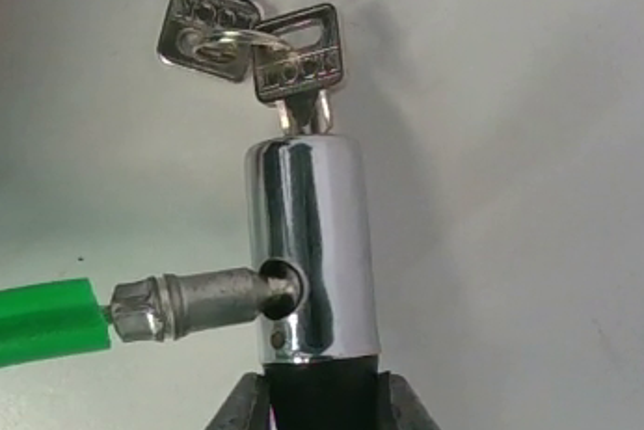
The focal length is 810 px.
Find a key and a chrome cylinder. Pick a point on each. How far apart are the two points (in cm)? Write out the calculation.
Key: at (296, 66), depth ≈ 15.6 cm
Chrome cylinder: at (302, 168), depth ≈ 14.1 cm
Offset in the image plane ≈ 2.2 cm
Depth offset = 15.6 - 14.1 = 1.5 cm
Distance = √(offset in the image plane² + depth offset²) = √(2.2² + 1.5²) = 2.7 cm
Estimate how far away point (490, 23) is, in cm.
16.4
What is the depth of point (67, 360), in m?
0.165
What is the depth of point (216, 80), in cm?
15.9
